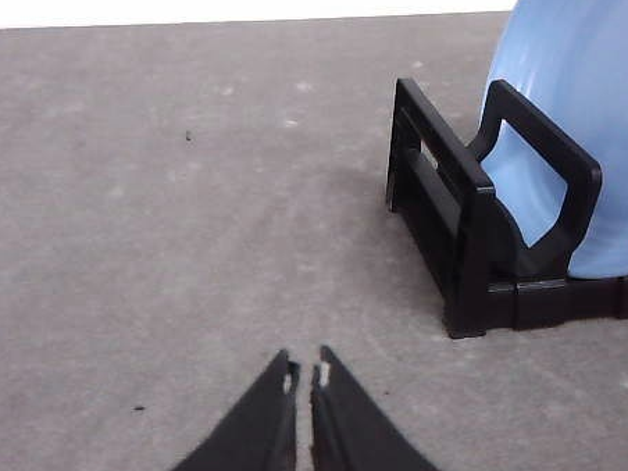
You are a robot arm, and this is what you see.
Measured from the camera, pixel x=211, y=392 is 26.6 cm away.
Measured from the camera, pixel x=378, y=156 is 43.7 cm away.
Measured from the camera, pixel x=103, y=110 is 49.8 cm away.
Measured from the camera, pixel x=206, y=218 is 37.3 cm away.
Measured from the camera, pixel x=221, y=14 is 68.9 cm away.
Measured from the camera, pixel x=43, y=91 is 53.2 cm away.
